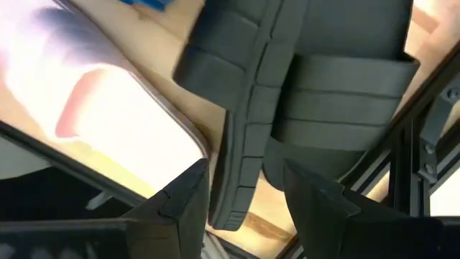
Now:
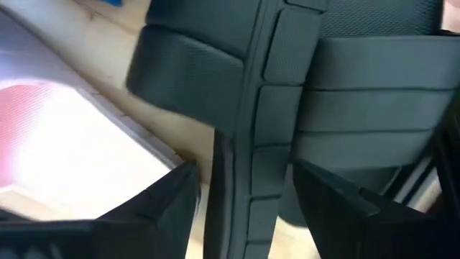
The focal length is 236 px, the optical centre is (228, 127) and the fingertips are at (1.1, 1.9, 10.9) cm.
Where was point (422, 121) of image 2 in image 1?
[373, 119]
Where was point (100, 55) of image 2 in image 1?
[146, 48]
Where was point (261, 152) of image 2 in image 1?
[251, 127]
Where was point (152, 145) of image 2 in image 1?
[177, 118]
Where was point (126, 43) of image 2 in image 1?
[165, 39]
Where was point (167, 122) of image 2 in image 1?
[189, 101]
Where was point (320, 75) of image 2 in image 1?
[295, 79]
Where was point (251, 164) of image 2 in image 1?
[244, 134]
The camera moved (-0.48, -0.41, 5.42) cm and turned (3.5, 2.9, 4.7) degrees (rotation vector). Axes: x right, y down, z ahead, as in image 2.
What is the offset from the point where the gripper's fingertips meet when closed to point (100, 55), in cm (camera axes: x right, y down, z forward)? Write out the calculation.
Same point in image 1: (146, 48)
Lens distortion: small
Without the rotation = (146, 48) rotated by (-3.5, -2.9, -4.7) degrees = (128, 70)
Disparity in x = 128 - 100 = 28 px
Pixels from centre = 128 - 228 = -100 px
Depth = (focal length * move right - pixels from centre * move ahead) / disparity = (236 * (-0.48) - (-100) * 5.42) / 28 = (-113.28 - (-542)) / 28 = 428.72 / 28 = 15.3 cm
Right of the camera = (x - centre x) * depth / focal length = (100 - 228) * 15.3 / 236 = -8.3 cm
Down from the camera = (y - centre y) * depth / focal length = (55 - 127) * 15.3 / 236 = -4.7 cm
From the fingertips = (right, down, depth) - fingertips = (-8.3, -4.7, 15.3) - (1.1, 1.9, 10.9) = (-9.4, -6.6, 4.4) cm
Would closing now pinch that exact spot? no
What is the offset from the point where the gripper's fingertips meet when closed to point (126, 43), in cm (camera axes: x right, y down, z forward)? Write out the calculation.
Same point in image 1: (165, 39)
Lens distortion: small
Without the rotation = (165, 39) rotated by (-3.5, -2.9, -4.7) degrees = (147, 60)
Disparity in x = 147 - 126 = 21 px
Pixels from centre = 147 - 228 = -81 px
Depth = (focal length * move right - pixels from centre * move ahead) / disparity = (236 * (-0.48) - (-81) * 5.42) / 21 = (-113.28 - (-439.02)) / 21 = 325.74 / 21 = 15.5 cm
Right of the camera = (x - centre x) * depth / focal length = (126 - 228) * 15.5 / 236 = -6.7 cm
Down from the camera = (y - centre y) * depth / focal length = (43 - 127) * 15.5 / 236 = -5.5 cm
From the fingertips = (right, down, depth) - fingertips = (-6.7, -5.5, 15.5) - (1.1, 1.9, 10.9) = (-7.8, -7.4, 4.6) cm
Would closing now pinch that exact spot? no
